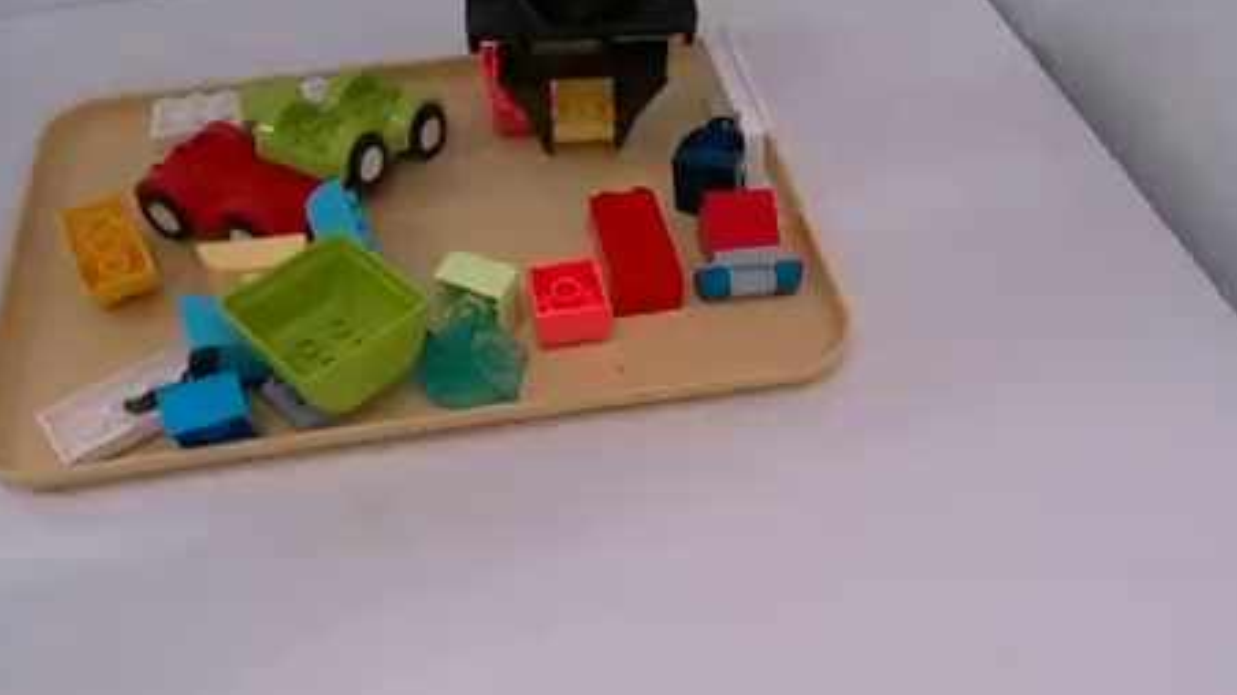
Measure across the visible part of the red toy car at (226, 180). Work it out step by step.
True span ~ 8.0 cm
Edge pixels: (137, 184), (307, 177)
Span in pixels = sqrt((307 - 137)**2 + (184 - 177)**2) = 170 px
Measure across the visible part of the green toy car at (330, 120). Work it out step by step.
True span ~ 9.7 cm
Edge pixels: (249, 91), (431, 158)
Span in pixels = sqrt((431 - 249)**2 + (158 - 91)**2) = 194 px
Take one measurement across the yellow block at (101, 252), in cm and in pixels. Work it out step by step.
True span ~ 3.3 cm
Edge pixels: (74, 262), (141, 238)
Span in pixels = sqrt((141 - 74)**2 + (262 - 238)**2) = 71 px
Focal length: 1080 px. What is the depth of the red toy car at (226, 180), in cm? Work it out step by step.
Depth = focal length * true span / span in pixels = 1080 * 8.0 / 170 = 50.8 cm
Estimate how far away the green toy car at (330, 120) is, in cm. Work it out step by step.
Depth = focal length * true span / span in pixels = 1080 * 9.7 / 194 = 54.0 cm
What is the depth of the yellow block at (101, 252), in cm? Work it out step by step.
Depth = focal length * true span / span in pixels = 1080 * 3.3 / 71 = 50.2 cm
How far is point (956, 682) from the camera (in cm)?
38.5
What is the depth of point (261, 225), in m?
0.498
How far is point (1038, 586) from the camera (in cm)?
40.8
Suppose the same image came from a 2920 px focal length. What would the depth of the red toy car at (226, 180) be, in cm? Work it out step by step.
Depth = focal length * true span / span in pixels = 2920 * 8.0 / 170 = 137.4 cm
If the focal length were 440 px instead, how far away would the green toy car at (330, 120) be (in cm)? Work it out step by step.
Depth = focal length * true span / span in pixels = 440 * 9.7 / 194 = 22.0 cm
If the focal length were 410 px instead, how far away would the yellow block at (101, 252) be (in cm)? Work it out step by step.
Depth = focal length * true span / span in pixels = 410 * 3.3 / 71 = 19.1 cm
